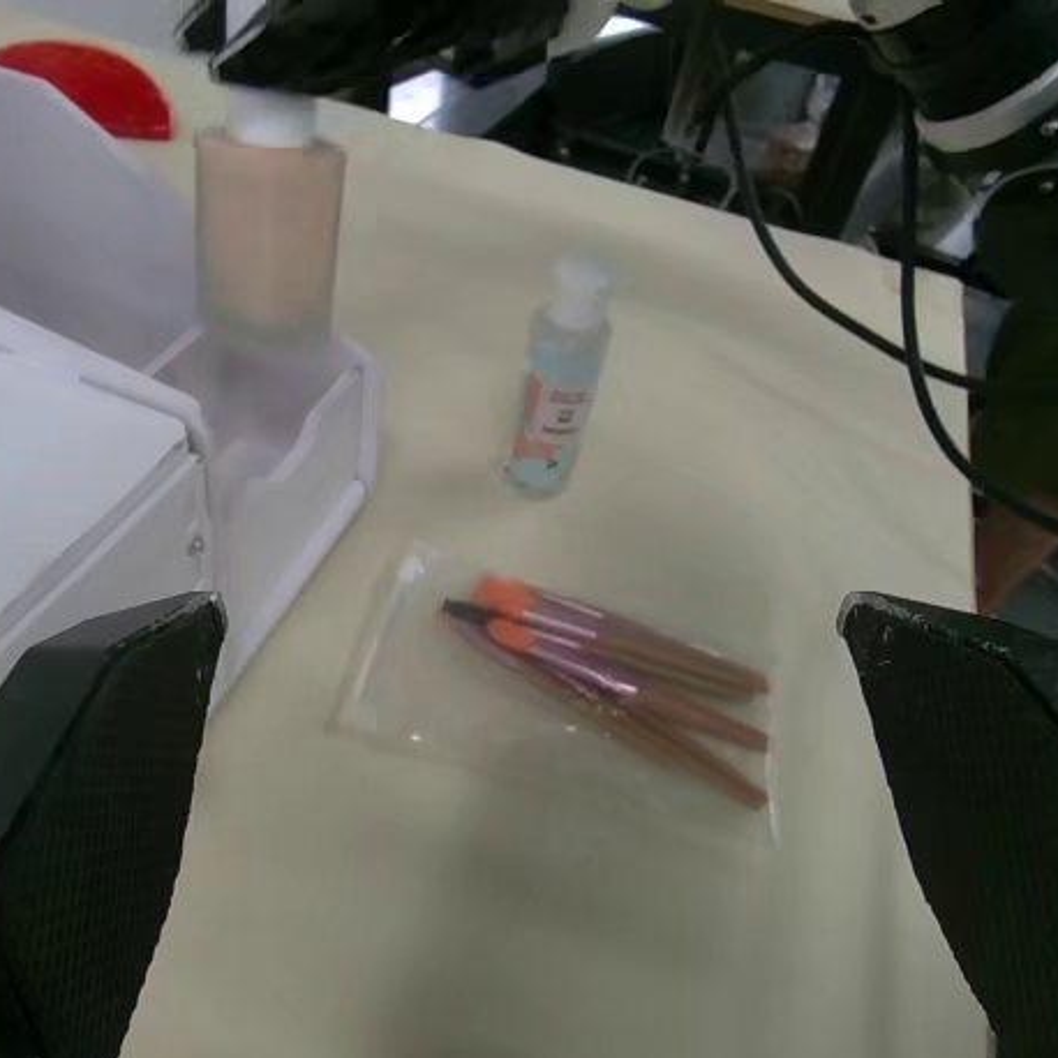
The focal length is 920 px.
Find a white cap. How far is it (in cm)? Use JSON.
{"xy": [580, 278], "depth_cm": 33.9}
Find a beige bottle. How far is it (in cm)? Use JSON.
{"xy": [269, 174], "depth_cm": 26.5}
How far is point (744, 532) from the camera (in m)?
0.40
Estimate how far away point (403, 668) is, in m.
0.33
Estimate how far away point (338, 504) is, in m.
0.36
